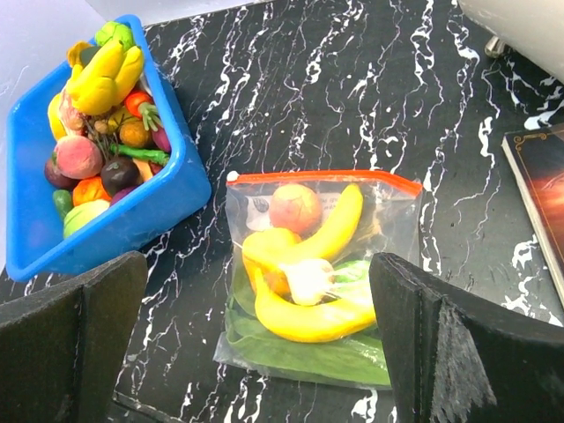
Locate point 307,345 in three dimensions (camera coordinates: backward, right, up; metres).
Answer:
(-0.360, 0.024, -0.127)

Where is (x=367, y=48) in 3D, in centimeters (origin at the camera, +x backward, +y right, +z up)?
(-56.6, 12.5, 24.1)

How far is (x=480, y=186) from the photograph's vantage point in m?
0.422

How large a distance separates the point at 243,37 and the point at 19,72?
0.468 metres

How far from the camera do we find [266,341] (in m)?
0.381

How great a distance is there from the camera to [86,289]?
9.9cm

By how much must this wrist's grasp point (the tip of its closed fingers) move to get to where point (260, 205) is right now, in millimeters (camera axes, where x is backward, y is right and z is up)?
(-331, -17, 26)

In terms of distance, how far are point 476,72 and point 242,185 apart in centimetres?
32.6

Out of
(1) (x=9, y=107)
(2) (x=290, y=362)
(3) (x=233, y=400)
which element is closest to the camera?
(2) (x=290, y=362)

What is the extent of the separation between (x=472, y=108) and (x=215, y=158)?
0.368m

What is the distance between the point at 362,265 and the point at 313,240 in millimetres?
58

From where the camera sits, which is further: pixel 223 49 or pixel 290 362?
pixel 223 49

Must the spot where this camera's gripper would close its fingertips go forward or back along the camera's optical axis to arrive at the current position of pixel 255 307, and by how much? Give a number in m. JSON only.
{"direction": "forward", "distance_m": 0.252}

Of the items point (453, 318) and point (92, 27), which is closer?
point (453, 318)

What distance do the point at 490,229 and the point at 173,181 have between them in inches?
14.64

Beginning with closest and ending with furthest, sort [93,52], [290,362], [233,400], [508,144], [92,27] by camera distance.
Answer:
[290,362] < [508,144] < [233,400] < [93,52] < [92,27]

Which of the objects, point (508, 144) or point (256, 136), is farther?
point (256, 136)

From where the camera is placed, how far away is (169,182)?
0.480m

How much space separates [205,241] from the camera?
550 mm

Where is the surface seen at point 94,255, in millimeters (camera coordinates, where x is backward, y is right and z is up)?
(-538, -267, -62)

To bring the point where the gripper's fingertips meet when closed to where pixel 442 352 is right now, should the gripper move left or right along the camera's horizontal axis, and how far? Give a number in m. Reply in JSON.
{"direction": "right", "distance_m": 0.047}

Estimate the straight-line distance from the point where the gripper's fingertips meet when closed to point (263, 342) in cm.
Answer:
26.1

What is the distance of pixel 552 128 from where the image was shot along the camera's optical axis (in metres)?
0.403

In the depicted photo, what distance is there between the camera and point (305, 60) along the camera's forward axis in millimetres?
609

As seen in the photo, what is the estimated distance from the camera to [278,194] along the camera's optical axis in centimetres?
46.4

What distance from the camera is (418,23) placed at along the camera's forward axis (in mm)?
545

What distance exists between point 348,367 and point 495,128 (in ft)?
1.040
